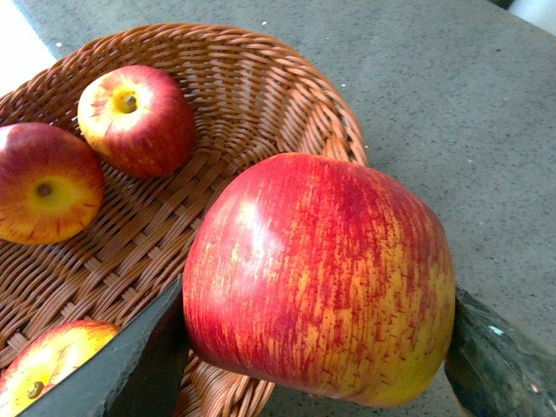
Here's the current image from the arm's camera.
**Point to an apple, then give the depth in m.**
316,278, 0.07 metres

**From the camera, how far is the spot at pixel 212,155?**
0.26 metres

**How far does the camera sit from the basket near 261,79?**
0.25 metres

